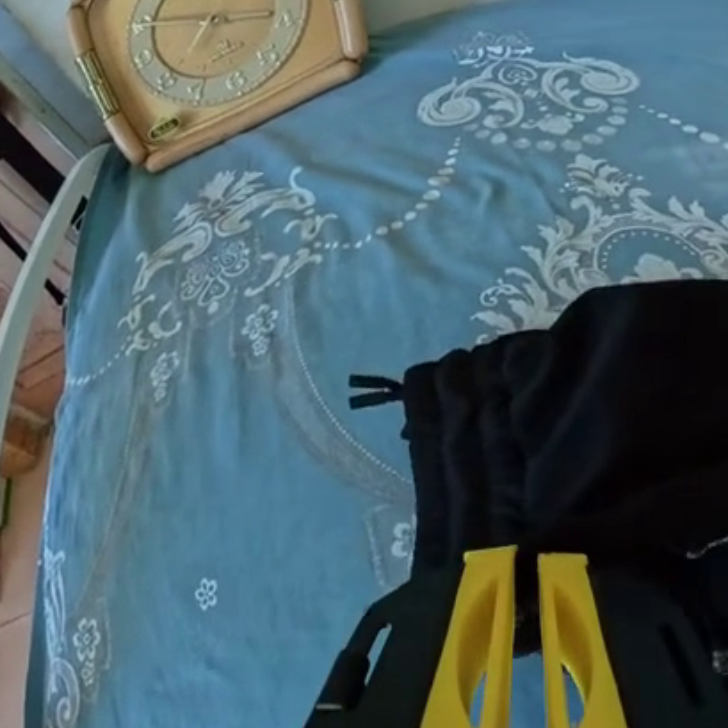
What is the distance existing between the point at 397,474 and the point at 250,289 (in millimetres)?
365

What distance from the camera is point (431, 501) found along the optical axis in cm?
36.1

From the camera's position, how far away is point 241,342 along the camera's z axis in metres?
0.65

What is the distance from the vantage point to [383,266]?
61.4cm

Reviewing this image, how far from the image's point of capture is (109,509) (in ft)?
2.00

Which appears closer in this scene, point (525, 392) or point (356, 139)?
point (525, 392)

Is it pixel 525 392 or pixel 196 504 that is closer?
pixel 525 392

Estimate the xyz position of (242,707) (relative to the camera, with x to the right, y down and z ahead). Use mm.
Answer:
(-135, 300, 396)

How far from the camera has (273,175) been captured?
2.757 ft

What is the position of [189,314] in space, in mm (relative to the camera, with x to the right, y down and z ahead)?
(-245, -82, 731)

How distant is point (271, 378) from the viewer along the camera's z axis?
592mm

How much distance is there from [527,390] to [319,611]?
0.26 metres

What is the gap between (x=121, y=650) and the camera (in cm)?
49.4

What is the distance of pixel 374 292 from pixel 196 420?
253mm

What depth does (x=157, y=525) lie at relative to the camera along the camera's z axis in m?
0.56

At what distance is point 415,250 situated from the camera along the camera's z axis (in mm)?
610

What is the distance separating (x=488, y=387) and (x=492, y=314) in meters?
0.15

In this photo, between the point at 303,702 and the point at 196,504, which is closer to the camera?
the point at 303,702

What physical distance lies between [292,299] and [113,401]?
30.3cm

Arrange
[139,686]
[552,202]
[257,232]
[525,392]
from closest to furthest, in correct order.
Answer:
1. [525,392]
2. [139,686]
3. [552,202]
4. [257,232]

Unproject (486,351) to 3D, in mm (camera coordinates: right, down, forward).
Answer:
(98, -12, 412)

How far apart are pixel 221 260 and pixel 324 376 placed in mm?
319

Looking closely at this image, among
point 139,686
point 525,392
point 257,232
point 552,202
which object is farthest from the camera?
point 257,232
